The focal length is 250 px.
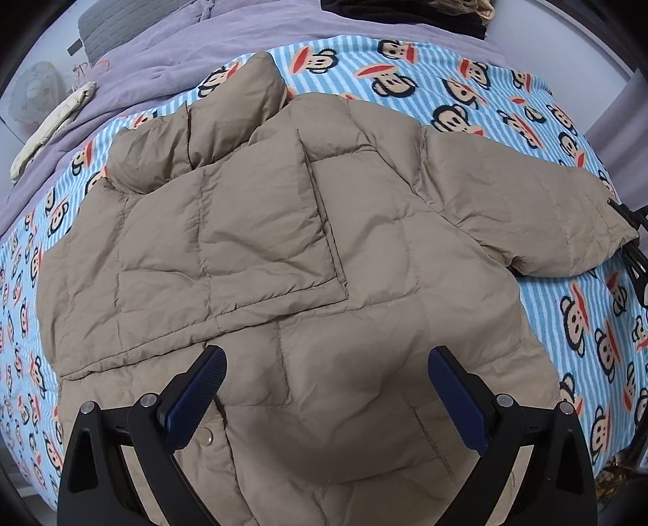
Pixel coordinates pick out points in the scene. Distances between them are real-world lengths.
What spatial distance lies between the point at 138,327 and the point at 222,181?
0.137 m

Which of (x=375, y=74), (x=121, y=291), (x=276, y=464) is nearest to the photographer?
(x=276, y=464)

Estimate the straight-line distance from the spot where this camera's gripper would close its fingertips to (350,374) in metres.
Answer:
0.036

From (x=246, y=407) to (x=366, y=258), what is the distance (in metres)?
0.133

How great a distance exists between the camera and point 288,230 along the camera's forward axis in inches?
6.49

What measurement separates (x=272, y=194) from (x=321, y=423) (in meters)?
0.154

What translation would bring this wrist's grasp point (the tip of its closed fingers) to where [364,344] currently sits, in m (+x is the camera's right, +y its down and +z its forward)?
(0.024, 0.008, 0.022)

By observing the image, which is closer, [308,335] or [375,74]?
[308,335]

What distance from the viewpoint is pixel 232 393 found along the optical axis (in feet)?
0.498

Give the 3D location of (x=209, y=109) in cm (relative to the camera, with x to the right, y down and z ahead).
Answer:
(-11.3, -16.1, 18.2)

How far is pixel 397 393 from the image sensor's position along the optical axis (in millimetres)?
147

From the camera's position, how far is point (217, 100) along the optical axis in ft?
0.590

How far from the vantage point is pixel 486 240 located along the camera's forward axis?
0.161 meters

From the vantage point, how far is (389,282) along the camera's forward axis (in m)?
0.163

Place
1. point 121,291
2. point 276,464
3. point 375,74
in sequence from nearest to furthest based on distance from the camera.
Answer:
1. point 276,464
2. point 121,291
3. point 375,74

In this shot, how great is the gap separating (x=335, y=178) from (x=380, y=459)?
20.5 cm

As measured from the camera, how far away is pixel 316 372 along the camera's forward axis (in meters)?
0.152

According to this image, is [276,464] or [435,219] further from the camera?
[435,219]

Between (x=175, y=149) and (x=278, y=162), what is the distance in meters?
0.125

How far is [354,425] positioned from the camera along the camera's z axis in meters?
0.138

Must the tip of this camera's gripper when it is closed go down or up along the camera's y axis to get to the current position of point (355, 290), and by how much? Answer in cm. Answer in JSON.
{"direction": "up", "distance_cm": 2.6}

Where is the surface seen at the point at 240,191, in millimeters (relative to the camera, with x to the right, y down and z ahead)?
(-63, -62, 168)

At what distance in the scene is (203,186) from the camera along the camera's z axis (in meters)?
0.183

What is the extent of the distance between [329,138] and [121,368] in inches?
10.86

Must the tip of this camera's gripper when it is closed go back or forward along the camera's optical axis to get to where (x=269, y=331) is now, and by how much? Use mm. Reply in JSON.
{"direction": "forward", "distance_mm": 33}

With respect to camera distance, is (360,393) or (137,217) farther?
(137,217)

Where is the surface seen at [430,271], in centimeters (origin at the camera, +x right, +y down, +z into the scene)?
(7.1, -0.4, 16.0)
